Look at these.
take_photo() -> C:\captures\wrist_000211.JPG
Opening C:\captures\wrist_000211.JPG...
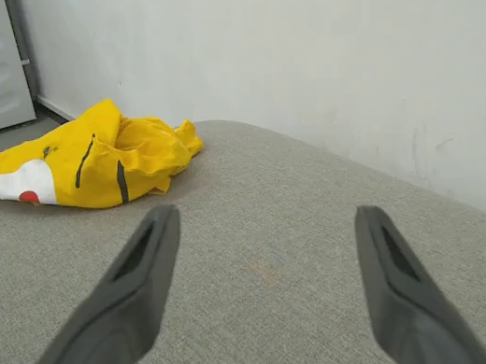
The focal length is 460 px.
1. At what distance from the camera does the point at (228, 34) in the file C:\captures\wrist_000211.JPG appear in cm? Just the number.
80.1
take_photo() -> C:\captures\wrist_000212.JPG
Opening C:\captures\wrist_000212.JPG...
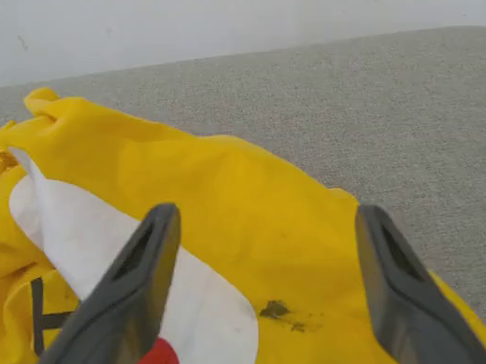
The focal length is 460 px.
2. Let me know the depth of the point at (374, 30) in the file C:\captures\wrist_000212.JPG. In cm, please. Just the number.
58.7
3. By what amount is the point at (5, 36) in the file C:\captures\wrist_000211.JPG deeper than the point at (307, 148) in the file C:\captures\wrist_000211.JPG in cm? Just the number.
98.4
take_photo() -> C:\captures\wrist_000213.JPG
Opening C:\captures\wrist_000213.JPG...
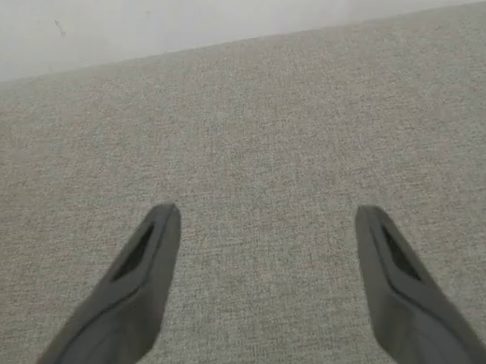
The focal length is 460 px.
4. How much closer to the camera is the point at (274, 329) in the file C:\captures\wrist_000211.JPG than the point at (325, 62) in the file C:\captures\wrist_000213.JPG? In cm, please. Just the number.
6.3
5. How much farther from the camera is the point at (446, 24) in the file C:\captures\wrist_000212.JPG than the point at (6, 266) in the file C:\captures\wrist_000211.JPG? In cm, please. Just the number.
21.0
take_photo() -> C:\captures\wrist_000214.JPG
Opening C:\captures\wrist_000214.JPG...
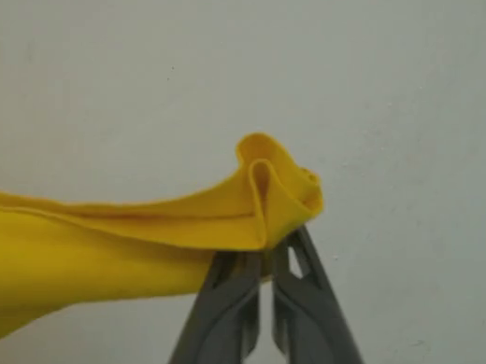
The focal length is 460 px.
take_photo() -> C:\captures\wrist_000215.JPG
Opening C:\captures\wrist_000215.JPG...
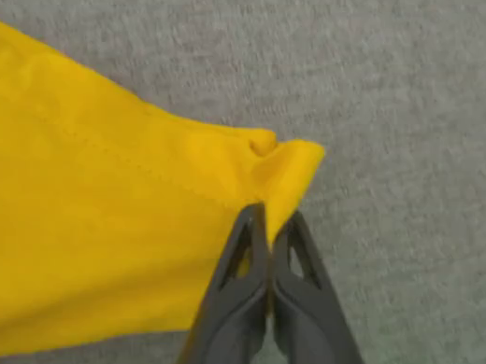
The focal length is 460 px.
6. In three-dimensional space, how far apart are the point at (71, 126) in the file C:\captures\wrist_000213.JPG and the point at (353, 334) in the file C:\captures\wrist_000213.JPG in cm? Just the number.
24.7
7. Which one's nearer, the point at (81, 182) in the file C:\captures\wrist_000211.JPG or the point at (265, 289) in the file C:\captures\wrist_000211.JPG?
point at (265, 289) in the file C:\captures\wrist_000211.JPG
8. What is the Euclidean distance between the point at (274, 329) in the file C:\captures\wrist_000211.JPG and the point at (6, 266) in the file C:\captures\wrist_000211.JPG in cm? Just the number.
22.5
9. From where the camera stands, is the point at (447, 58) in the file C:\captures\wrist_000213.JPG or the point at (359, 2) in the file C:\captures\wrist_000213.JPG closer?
point at (447, 58) in the file C:\captures\wrist_000213.JPG
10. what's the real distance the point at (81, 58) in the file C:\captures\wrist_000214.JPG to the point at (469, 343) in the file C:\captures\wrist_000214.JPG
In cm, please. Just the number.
30.9
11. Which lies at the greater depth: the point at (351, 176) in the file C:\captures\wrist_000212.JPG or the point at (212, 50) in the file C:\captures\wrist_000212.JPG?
point at (212, 50) in the file C:\captures\wrist_000212.JPG
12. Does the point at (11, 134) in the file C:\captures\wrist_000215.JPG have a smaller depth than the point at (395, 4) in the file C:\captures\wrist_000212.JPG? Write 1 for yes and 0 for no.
1
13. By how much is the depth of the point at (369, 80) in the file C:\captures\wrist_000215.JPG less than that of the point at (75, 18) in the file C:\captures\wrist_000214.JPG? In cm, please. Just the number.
8.7
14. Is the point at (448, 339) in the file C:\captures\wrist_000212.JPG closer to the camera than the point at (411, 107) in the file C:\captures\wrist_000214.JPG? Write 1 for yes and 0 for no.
1
